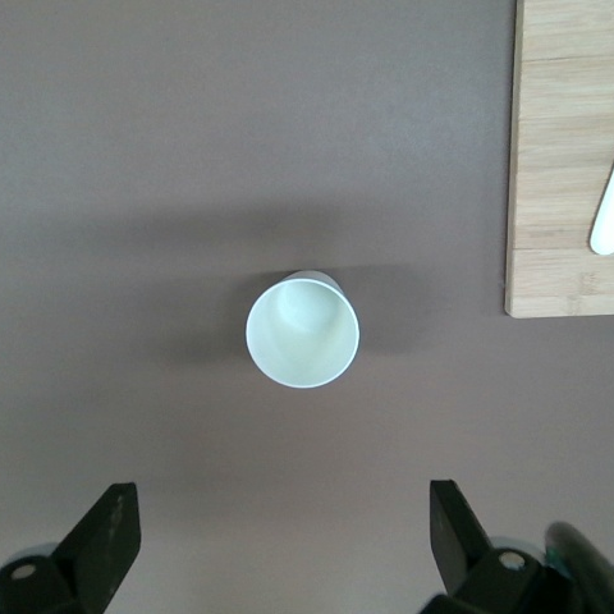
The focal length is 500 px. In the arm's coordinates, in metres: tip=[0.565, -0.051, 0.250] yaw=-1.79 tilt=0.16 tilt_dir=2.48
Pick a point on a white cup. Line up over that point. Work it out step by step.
White cup: at (303, 322)
Spot straight below the gripper: (320, 302)
Gap right in the picture ≈ -0.015 m
Gap up in the picture ≈ -0.018 m
Picture right, in the arm's axes = (cos(yaw), sin(yaw)) = (cos(-1.79), sin(-1.79)) = (-0.217, -0.976)
Picture up, in the arm's axes = (-sin(yaw), cos(yaw)) = (0.976, -0.217)
Move = gap right × picture right + gap up × picture up = -0.015 × (-0.217, -0.976) + (-0.018) × (0.976, -0.217) = (-0.014, 0.019) m
New position = tip + move = (0.565, -0.051) + (-0.014, 0.019) = (0.551, -0.032) m
Distance to move = √((-0.014)² + 0.019²) = 0.024 m
Lined up already (within 0.02 m)? 0.024 ≥ 0.02, so no
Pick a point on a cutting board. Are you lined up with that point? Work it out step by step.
Cutting board: at (576, 47)
Spot straight below the gripper: (320, 302)
Gap right in the picture ≈ 0.177 m
Gap up in the picture ≈ 0.183 m
Picture right, in the arm's axes = (cos(yaw), sin(yaw)) = (cos(-1.79), sin(-1.79)) = (-0.217, -0.976)
Picture up, in the arm's axes = (-sin(yaw), cos(yaw)) = (0.976, -0.217)
Move = gap right × picture right + gap up × picture up = 0.177 × (-0.217, -0.976) + 0.183 × (0.976, -0.217) = (0.140, -0.212) m
New position = tip + move = (0.565, -0.051) + (0.140, -0.212) = (0.705, -0.263) m
Distance to move = √(0.140² + (-0.212)²) = 0.254 m
Lined up (within 0.02 m)? 0.254 ≥ 0.02, so no
